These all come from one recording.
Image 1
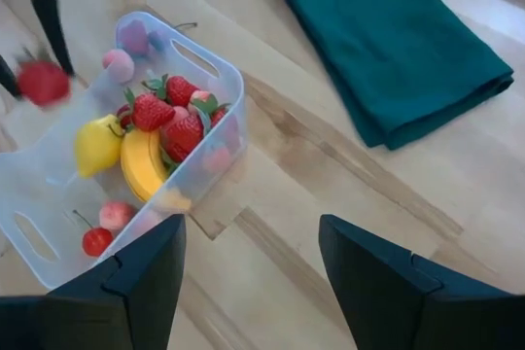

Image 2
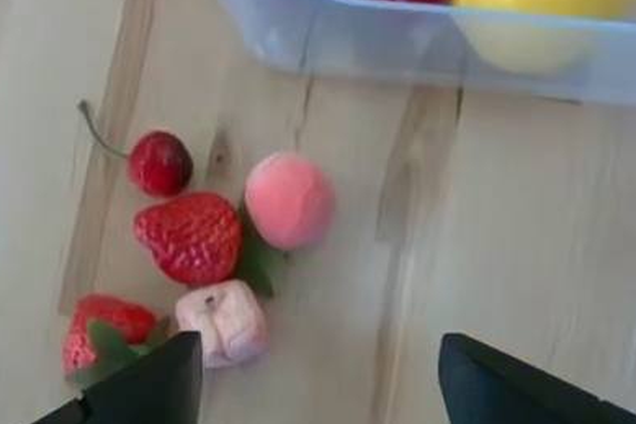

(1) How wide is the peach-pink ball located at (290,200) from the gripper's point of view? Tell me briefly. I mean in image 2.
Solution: Looks like 2.7cm.
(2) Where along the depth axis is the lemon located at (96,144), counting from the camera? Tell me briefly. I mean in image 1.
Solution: Depth: 28.3cm.
